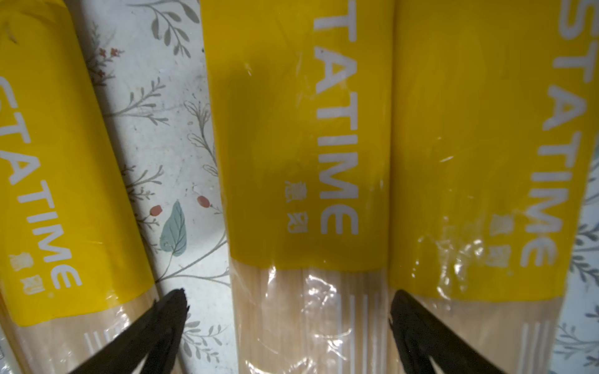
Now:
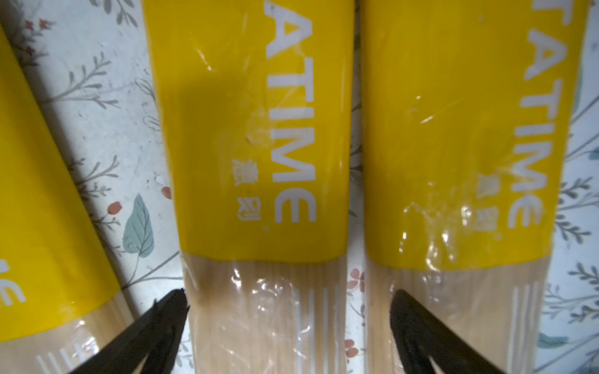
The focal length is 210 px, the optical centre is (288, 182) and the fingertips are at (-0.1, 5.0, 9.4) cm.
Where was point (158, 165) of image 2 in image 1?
[196, 177]
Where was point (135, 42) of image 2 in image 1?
[187, 71]
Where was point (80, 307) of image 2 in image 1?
[122, 295]
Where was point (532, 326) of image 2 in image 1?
[541, 363]
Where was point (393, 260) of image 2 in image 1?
[406, 284]
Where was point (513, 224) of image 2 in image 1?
[525, 263]
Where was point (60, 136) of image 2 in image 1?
[117, 146]
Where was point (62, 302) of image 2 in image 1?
[110, 289]
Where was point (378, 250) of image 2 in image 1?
[394, 273]
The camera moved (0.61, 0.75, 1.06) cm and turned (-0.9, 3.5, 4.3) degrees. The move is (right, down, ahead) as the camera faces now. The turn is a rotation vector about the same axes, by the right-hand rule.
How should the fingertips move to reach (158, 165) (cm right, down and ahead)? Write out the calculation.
Same point in image 1: (196, 177)
Lens distortion: small
Without the rotation = (196, 177) rotated by (0.9, -3.5, -4.3) degrees = (180, 181)
Shift in x = 180 - 158 = 22 px
Pixels from centre = 180 - 288 = -108 px
Depth = (focal length * move right - pixels from centre * move ahead) / shift = (210 * 0.61 - (-108) * 1.06) / 22 = (128.1 - (-114.48)) / 22 = 242.58 / 22 = 11.0 cm
Right of the camera = (x - centre x) * depth / focal length = (158 - 288) * 11.0 / 210 = -6.8 cm
Down from the camera = (y - centre y) * depth / focal length = (165 - 182) * 11.0 / 210 = -0.9 cm
From the fingertips = (right, down, depth) - fingertips = (-6.8, -0.9, 11.0) - (-0.1, 5.0, 9.4) = (-6.7, -5.9, 1.6) cm
Between the fingers? no
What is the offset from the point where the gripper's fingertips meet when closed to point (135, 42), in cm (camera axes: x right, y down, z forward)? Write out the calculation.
Same point in image 1: (187, 71)
Lens distortion: small
Without the rotation = (187, 71) rotated by (0.9, -3.5, -4.3) degrees = (161, 72)
Shift in y = 72 - 42 = 30 px
Pixels from centre = 72 - 182 = -110 px
Depth = (focal length * move down - pixels from centre * move ahead) / shift = (210 * 0.75 - (-110) * 1.06) / 30 = (157.5 - (-116.6)) / 30 = 274.1 / 30 = 9.1 cm
Right of the camera ≈ -6.6 cm
Down from the camera ≈ -5.7 cm
From the fingertips = (right, down, depth) - fingertips = (-6.6, -5.7, 9.1) - (-0.1, 5.0, 9.4) = (-6.5, -10.7, -0.3) cm
Between the fingers? no
